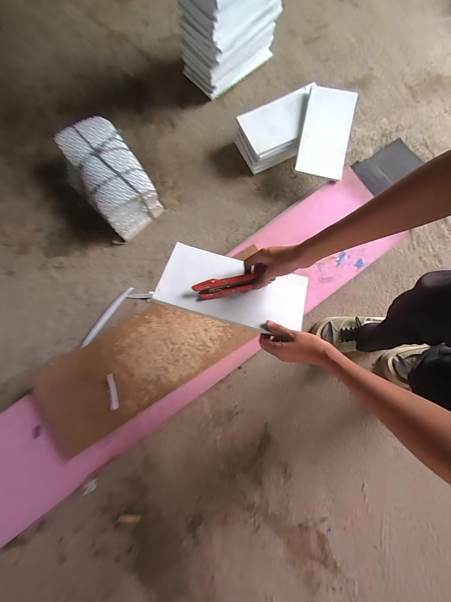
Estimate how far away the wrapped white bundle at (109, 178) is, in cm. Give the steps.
Edge pixels: (71, 125), (144, 229)
True size ≈ 38.0 cm
Size in the image = √((144 − 71)² + (229 − 125)²) = 127 px
Focal length ≈ 250 px
Distance = focal length × true size ÷ size in the image = 250 × 38.0 ÷ 127 = 74.8 cm
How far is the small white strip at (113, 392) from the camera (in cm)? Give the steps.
Edge pixels: (110, 373), (115, 410)
True size ≈ 9.6 cm
Size in the image = √((115 − 110)² + (410 − 373)²) = 37 px
Distance = focal length × true size ÷ size in the image = 250 × 9.6 ÷ 37 = 64.9 cm
